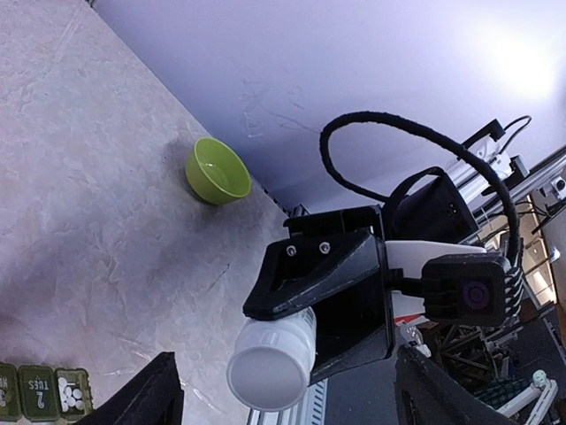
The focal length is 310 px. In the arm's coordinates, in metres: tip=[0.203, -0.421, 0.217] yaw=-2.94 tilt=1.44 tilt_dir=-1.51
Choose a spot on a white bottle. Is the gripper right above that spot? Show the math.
White bottle: at (271, 362)
Spot straight below the gripper: (286, 368)
Offset right in the image ≈ -0.004 m
Offset up in the image ≈ 0.003 m
Image right, in the arm's axes = (cos(yaw), sin(yaw)) = (cos(-2.94), sin(-2.94)) = (-0.980, -0.200)
Image up, in the arm's axes = (-sin(yaw), cos(yaw)) = (0.200, -0.980)
Move = offset right × image right + offset up × image up = -0.004 × (-0.980, -0.200) + 0.003 × (0.200, -0.980) = (0.005, -0.002) m
Target = tip + move = (0.203, -0.421) + (0.005, -0.002) = (0.208, -0.423) m
Distance to move = √(0.005² + (-0.002)²) = 0.005 m
Lined up (within 0.02 m)? 0.005 < 0.02, so yes
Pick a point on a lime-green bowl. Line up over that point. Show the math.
Lime-green bowl: at (231, 177)
Spot straight below the gripper: (286, 368)
Offset right in the image ≈ 0.059 m, after correcting for the viewing angle (in raw pixels, the point is left of the landing spot)
Offset up in the image ≈ 0.395 m
Image right, in the arm's axes = (cos(yaw), sin(yaw)) = (cos(-2.94), sin(-2.94)) = (-0.980, -0.200)
Image up, in the arm's axes = (-sin(yaw), cos(yaw)) = (0.200, -0.980)
Move = offset right × image right + offset up × image up = 0.059 × (-0.980, -0.200) + 0.395 × (0.200, -0.980) = (0.021, -0.399) m
Target = tip + move = (0.203, -0.421) + (0.021, -0.399) = (0.224, -0.820) m
Distance to move = √(0.021² + (-0.399)²) = 0.400 m
Lined up to begin with (within 0.02 m)? 0.400 ≥ 0.02, so no
